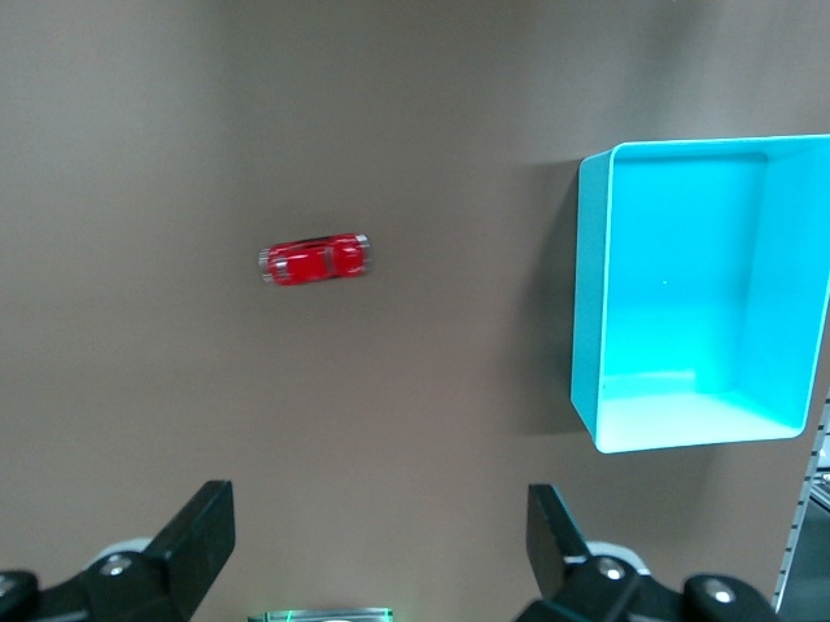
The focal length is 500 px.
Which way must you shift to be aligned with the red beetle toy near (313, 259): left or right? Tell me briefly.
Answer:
The red beetle toy near (313, 259) lies to the gripper's left.
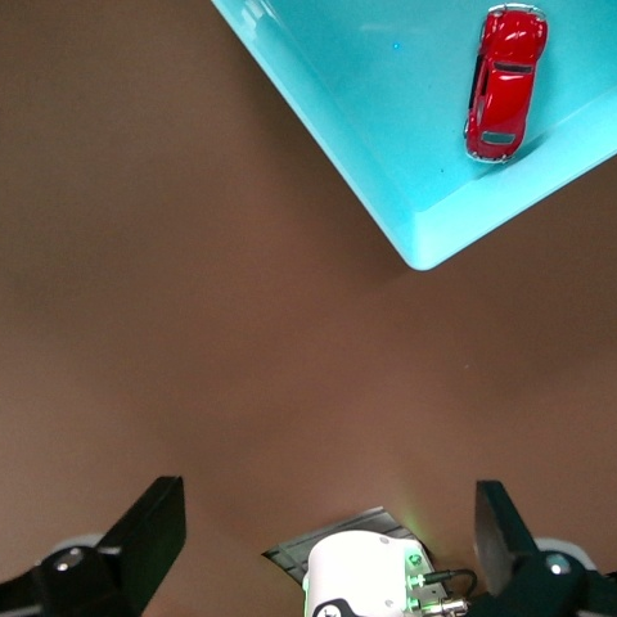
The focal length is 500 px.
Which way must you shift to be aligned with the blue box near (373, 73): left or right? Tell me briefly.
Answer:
The blue box near (373, 73) lies to the gripper's right.
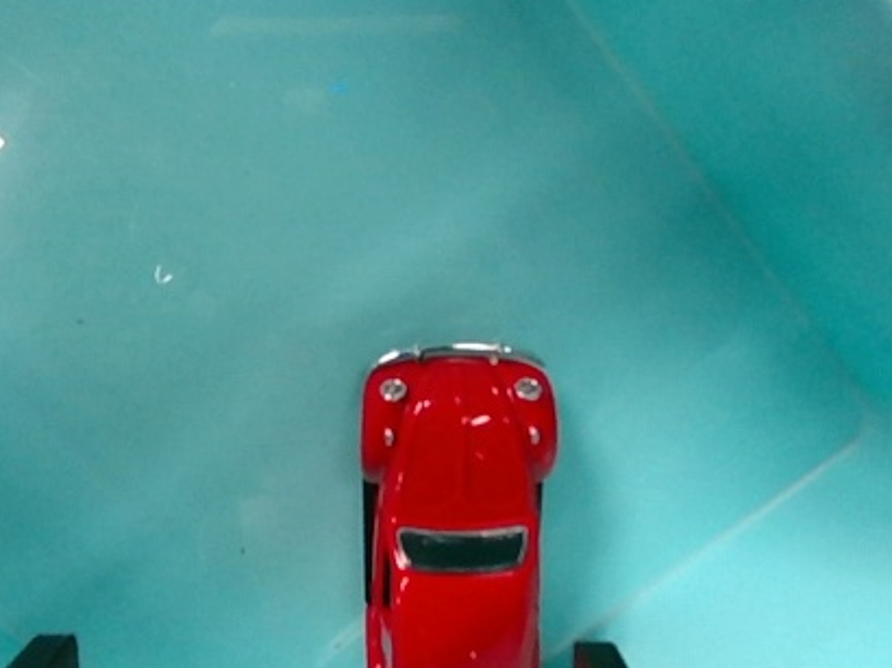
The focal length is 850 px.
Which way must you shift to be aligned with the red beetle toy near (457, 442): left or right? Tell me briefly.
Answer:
The red beetle toy near (457, 442) lies to the gripper's right.
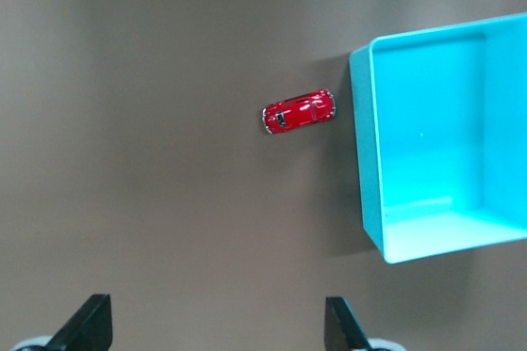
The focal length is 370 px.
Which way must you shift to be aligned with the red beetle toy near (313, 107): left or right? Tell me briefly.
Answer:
The red beetle toy near (313, 107) lies to the gripper's right.
